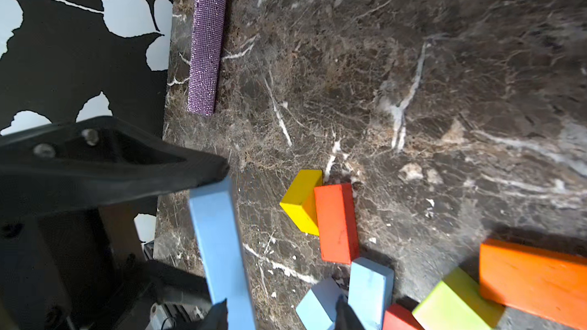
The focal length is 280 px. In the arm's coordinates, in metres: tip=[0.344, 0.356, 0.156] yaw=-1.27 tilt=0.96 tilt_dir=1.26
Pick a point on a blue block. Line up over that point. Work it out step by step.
Blue block: pixel (211, 206)
Going straight down, the gripper lands at: (437, 241)
Error right in the picture ≈ -0.016 m
Error up in the picture ≈ 0.033 m
Picture right, in the arm's axes = (cos(yaw), sin(yaw)) = (cos(-1.27), sin(-1.27)) = (0.296, -0.955)
Picture up, in the arm's axes = (-sin(yaw), cos(yaw)) = (0.955, 0.296)
Move = error right × picture right + error up × picture up = -0.016 × (0.296, -0.955) + 0.033 × (0.955, 0.296) = (0.027, 0.025) m
Goal = tip + move = (0.344, 0.356) + (0.027, 0.025) = (0.371, 0.381) m
Length of the move = √(0.027² + 0.025²) = 0.037 m
Lined up already (within 0.02 m)? 0.037 ≥ 0.02, so no
